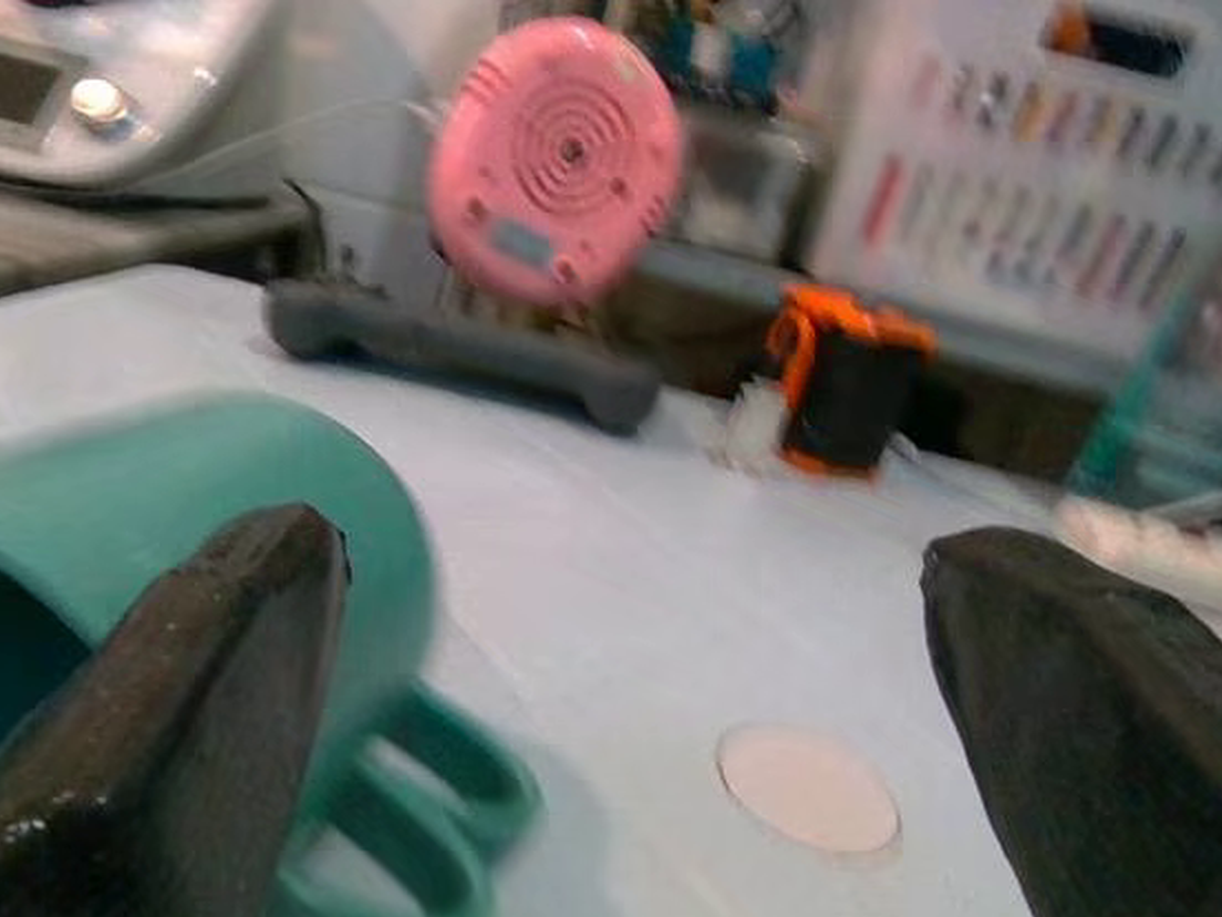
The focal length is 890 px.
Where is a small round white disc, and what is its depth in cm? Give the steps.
Position in the image: (811, 789)
Edge pixels: (718, 751), (899, 823)
Span in the image = sqrt((899 - 718)^2 + (823 - 751)^2) = 195 px
Real span: about 4.9 cm
Depth = focal length * real span / span in the image = 890 * 4.9 / 195 = 22.4 cm
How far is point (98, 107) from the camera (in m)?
0.632
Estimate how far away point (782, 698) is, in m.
0.271
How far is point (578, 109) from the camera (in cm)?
50.1
